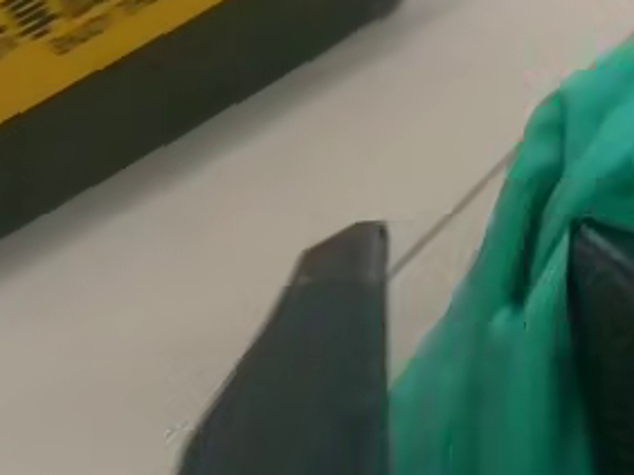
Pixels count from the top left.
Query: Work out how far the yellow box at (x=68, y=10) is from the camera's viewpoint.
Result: That's 0.276 m.
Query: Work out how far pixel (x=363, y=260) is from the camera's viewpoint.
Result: That's 0.080 m.
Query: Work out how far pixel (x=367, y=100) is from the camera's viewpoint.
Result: That's 0.314 m.
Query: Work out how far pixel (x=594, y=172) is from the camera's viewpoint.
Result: That's 0.092 m.
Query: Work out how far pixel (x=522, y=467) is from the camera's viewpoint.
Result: That's 0.087 m.
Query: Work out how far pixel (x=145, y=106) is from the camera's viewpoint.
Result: That's 0.309 m.
